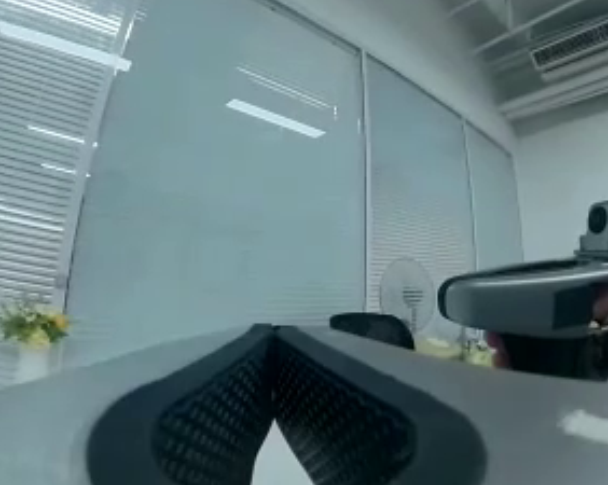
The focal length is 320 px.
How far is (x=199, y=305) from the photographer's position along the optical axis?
92.7 centimetres

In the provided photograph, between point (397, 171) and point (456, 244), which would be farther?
point (456, 244)

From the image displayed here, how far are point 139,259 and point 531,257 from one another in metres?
3.024

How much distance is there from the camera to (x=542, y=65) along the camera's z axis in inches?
83.50

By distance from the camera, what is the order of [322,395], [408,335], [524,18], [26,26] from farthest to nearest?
[524,18], [408,335], [26,26], [322,395]

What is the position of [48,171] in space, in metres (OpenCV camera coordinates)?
(-0.652, -0.158, 0.671)

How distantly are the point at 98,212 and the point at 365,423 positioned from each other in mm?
881

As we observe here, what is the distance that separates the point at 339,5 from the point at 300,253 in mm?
1283

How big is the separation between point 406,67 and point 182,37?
135.1 cm

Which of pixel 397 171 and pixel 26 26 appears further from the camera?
pixel 397 171

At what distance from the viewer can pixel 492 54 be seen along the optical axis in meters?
2.639

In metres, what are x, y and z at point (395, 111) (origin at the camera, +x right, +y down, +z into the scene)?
(0.496, -0.676, 1.599)

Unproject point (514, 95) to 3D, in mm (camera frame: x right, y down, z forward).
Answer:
(2137, -1355, 2765)

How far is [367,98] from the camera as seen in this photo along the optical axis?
146.3cm

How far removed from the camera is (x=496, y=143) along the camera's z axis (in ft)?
8.260

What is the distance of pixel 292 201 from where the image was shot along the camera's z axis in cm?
114.9

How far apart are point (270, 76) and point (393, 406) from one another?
125.1 centimetres

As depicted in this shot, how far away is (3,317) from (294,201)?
0.922 meters

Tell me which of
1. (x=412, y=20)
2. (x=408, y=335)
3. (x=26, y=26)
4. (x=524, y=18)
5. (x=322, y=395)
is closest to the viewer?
(x=322, y=395)

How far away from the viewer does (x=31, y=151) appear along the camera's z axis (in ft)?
2.103

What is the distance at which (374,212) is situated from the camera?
1.419 metres

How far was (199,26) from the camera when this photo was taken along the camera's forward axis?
0.939m

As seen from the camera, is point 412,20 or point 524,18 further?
point 524,18
